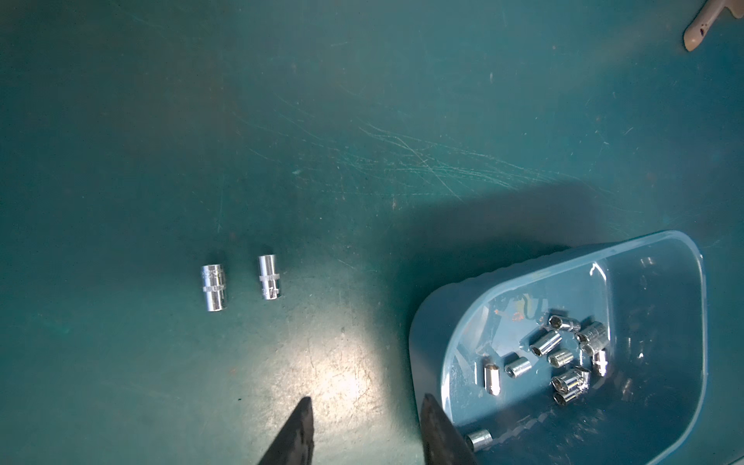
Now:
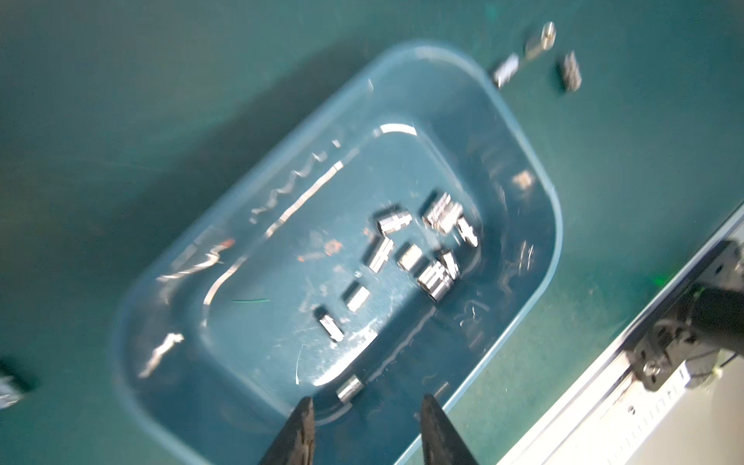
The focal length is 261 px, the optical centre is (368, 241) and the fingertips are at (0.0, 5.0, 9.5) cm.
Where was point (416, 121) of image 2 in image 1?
[608, 271]
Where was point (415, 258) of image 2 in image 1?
[562, 360]
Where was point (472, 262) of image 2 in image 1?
[593, 387]
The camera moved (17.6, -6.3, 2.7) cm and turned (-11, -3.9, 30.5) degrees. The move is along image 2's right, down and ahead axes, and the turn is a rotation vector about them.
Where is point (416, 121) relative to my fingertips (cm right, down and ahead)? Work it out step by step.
Match in image 1: (608, 271)
Lens distortion: small
With the camera's turn undone = (608, 271) rotated by (11, 3.9, -30.5) degrees = (620, 77)
Shift in x = 620 - 416 = 204 px
Pixels from centre = 620 - 368 = 252 px
Depth = (focal length * move right - pixels from centre * move ahead) / shift = (261 * 17.6 - 252 * 2.7) / 204 = (4593.6 - 680.4) / 204 = 3913.2 / 204 = 19.2 cm
Right of the camera: about 3.5 cm
Down from the camera: about -8.3 cm
Offset = (right, down, depth) - fingertips = (3.5, -8.3, 19.2) - (0.0, 5.0, 9.5) = (3.5, -13.3, 9.7) cm
If I closed now, would that point be between the fingertips? no
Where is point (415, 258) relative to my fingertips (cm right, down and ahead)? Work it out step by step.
Match in image 1: (562, 360)
Lens distortion: small
With the camera's turn undone = (562, 360) rotated by (11, 3.9, -30.5) degrees = (607, 191)
Shift in x = 607 - 415 = 192 px
Pixels from centre = 607 - 368 = 239 px
Depth = (focal length * move right - pixels from centre * move ahead) / shift = (261 * 17.6 - 239 * 2.7) / 192 = (4593.6 - 645.3) / 192 = 3948.3 / 192 = 20.6 cm
Right of the camera = (x - centre x) * depth / focal length = (415 - 368) * 20.6 / 261 = 3.7 cm
Down from the camera = (y - centre y) * depth / focal length = (258 - 241) * 20.6 / 261 = 1.3 cm
Offset = (right, down, depth) - fingertips = (3.7, 1.3, 20.6) - (0.0, 5.0, 9.5) = (3.7, -3.7, 11.1) cm
If I closed now, would that point be between the fingertips? no
